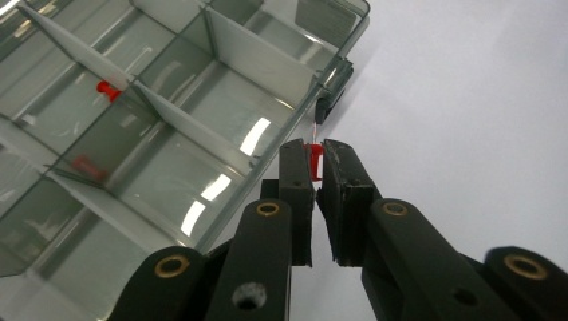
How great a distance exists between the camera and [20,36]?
13.9 cm

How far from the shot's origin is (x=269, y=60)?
0.460ft

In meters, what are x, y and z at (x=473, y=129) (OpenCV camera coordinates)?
(0.117, -0.020, 0.178)

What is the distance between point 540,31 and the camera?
202mm

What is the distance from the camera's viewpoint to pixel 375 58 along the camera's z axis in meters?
0.186

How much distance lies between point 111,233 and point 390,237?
0.138 meters

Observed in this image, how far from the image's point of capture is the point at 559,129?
18.3 centimetres

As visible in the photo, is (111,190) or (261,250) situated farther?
(111,190)

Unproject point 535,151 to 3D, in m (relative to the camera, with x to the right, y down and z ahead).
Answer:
(0.155, -0.005, 0.178)

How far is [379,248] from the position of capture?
0.216ft

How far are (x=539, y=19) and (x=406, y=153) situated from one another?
0.487 feet

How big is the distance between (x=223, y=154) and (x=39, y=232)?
0.086 meters

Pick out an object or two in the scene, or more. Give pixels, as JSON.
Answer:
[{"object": "small red pushpin", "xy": [315, 165]}]

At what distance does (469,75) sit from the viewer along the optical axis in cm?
18.8

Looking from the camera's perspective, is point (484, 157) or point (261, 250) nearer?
point (261, 250)

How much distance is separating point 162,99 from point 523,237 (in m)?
0.203

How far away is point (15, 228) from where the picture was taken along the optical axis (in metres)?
0.112

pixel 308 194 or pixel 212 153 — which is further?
pixel 212 153
